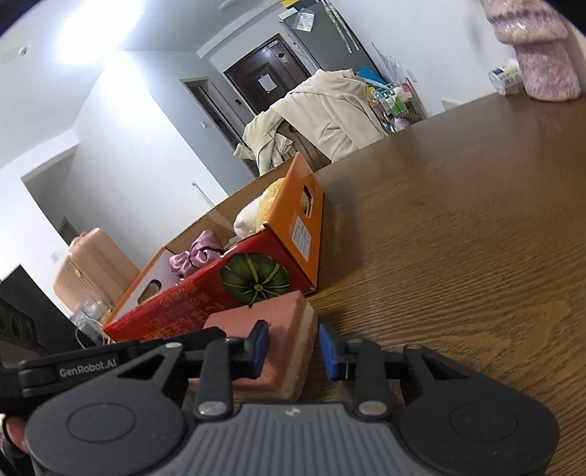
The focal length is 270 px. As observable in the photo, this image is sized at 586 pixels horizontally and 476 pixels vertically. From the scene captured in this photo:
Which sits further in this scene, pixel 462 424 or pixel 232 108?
pixel 232 108

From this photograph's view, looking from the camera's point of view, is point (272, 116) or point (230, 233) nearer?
point (230, 233)

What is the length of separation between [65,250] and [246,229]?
3.013 m

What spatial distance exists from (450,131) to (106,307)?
2.694ft

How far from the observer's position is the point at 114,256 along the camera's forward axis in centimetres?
64.4

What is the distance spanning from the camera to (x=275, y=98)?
12.905 feet

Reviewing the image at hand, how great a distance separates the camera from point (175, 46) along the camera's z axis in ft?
8.598

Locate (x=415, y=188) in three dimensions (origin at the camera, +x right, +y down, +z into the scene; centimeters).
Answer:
(12.3, -7.8, 25.2)

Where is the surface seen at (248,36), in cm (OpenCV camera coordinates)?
(-75.5, -369.5, 320.9)

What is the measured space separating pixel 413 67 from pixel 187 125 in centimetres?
239.0

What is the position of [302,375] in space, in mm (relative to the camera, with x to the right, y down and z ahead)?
(4, 67, 154)

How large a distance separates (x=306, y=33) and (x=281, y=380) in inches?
117.34

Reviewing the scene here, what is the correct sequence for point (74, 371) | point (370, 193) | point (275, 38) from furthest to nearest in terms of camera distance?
point (275, 38)
point (370, 193)
point (74, 371)

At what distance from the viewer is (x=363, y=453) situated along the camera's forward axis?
41 mm

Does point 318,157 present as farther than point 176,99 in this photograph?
No

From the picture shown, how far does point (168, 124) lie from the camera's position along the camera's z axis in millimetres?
2320

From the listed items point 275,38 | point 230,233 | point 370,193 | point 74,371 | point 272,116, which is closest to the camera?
point 74,371

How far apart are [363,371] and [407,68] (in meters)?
1.764

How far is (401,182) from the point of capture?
278 millimetres

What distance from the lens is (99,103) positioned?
7.045 ft

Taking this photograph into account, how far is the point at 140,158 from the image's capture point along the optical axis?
8.486 feet

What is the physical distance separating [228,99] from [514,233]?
14.771 ft

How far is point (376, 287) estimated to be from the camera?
0.610ft
